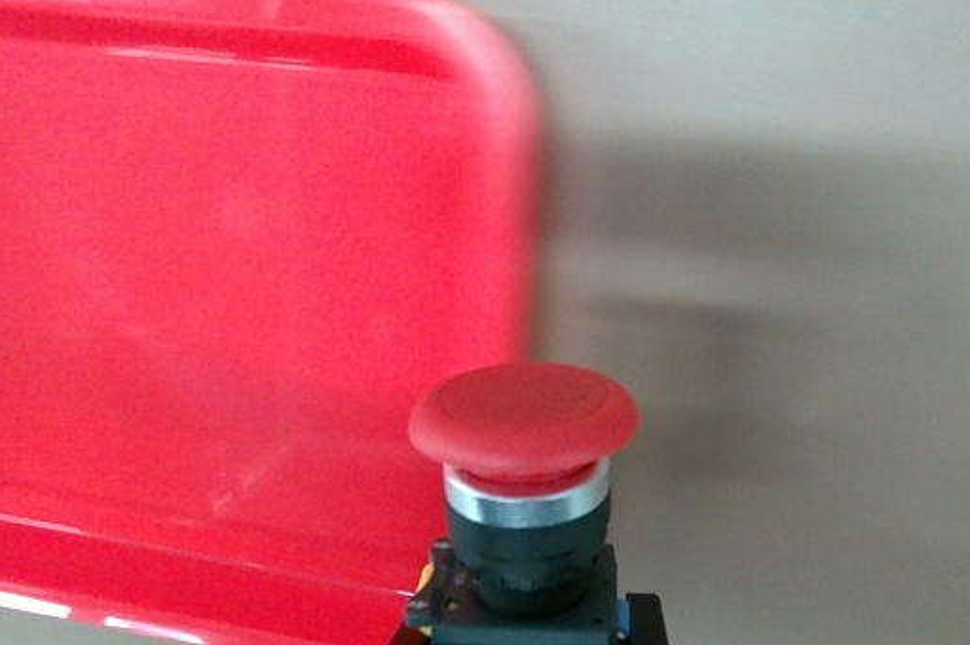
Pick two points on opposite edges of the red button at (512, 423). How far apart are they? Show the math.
Actual span ≈ 4.0 cm
Endpoints: (409, 423), (638, 423)
Apparent span = 638 - 409 = 229 px
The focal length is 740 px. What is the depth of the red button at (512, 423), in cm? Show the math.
Distance = focal length · actual span / apparent span = 740 · 4.0 / 229 = 12.9 cm
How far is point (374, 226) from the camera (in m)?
0.27
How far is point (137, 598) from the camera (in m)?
0.32
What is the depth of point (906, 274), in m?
0.24
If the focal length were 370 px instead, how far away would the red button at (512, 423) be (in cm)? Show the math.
Distance = focal length · actual span / apparent span = 370 · 4.0 / 229 = 6.5 cm
